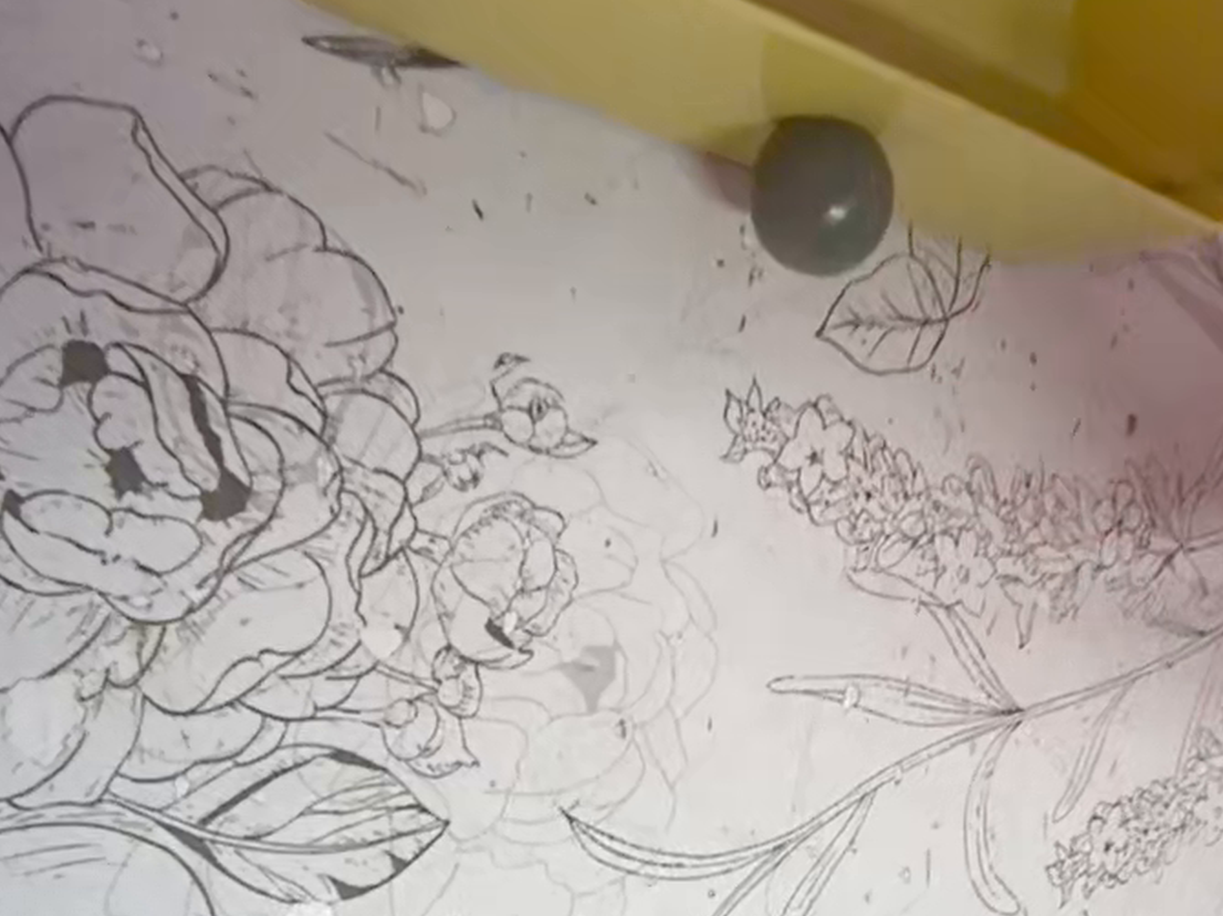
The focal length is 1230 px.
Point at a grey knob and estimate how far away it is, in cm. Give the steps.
Position in the image: (816, 176)
Opposite edges: (752, 195), (893, 195)
Span in the image = 893 − 752 = 141 px
Real span ≈ 2.6 cm
Depth = focal length × real span ÷ span in the image = 1230 × 2.6 ÷ 141 = 22.7 cm
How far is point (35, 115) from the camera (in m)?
0.19
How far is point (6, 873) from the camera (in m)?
0.20
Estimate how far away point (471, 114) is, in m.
0.23
